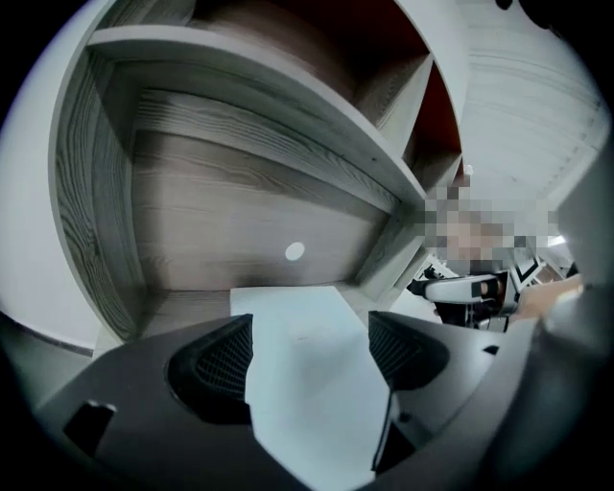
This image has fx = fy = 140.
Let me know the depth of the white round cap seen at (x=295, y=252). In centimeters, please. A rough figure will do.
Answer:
33 centimeters.
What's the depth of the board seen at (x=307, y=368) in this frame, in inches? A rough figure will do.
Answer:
6 inches.
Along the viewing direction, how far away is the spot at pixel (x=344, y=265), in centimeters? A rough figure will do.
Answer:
47 centimeters.
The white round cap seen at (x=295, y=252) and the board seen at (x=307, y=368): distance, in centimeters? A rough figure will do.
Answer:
23 centimeters.
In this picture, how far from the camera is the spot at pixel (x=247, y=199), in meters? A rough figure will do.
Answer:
0.22 meters.
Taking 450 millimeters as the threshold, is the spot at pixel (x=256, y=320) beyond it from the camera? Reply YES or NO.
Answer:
NO.
